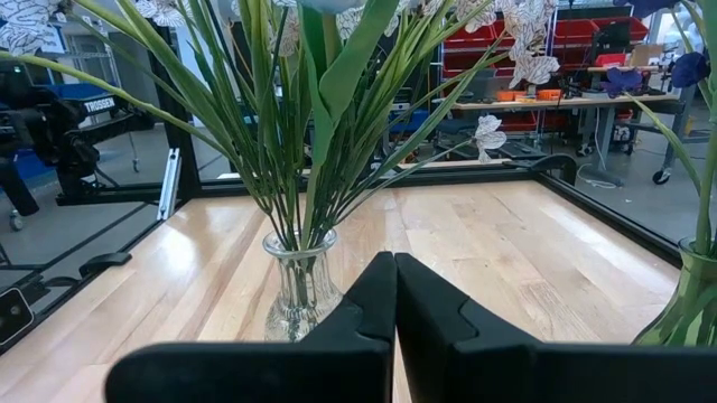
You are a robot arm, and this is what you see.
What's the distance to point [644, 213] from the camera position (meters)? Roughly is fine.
approximately 2.45 meters
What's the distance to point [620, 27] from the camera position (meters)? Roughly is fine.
approximately 3.44 meters
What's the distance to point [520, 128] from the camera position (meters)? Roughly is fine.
approximately 3.54 meters
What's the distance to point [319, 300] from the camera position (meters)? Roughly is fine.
approximately 0.26 meters
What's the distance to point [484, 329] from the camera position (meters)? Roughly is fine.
approximately 0.06 meters
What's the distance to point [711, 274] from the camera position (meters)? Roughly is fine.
approximately 0.21 meters
